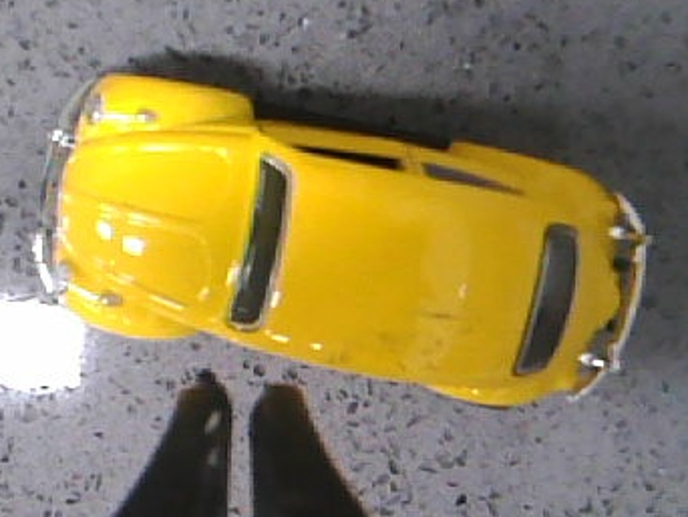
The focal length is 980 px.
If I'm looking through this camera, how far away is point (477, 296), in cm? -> 17.1 centimeters.
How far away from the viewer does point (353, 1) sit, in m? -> 0.195 meters.
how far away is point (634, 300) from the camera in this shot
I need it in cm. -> 19.7 centimeters.
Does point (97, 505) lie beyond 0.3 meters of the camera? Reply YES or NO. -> NO.
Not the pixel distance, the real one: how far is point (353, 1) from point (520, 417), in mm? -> 92 millimeters.
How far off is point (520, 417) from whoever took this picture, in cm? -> 21.2 centimeters.
